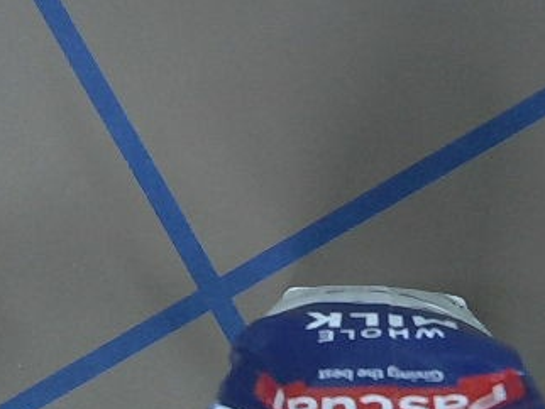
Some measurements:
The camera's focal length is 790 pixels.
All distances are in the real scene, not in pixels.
The estimated distance from the spot at pixel (x=151, y=186) to the spot at pixel (x=368, y=229) is 9.2 cm.
From the viewpoint of this photo, the spot at pixel (x=68, y=333) is 33.5 cm away.
The spot at pixel (x=151, y=186) has a depth from the camera of 33.3 cm.
Of the spot at pixel (x=401, y=284) and the spot at pixel (x=329, y=315), the one nearer the lens is the spot at pixel (x=329, y=315).
The estimated depth of the spot at pixel (x=315, y=32) from the camera is 32.8 cm.
From where the picture was taken, the spot at pixel (x=368, y=229) is about 32.2 cm away.
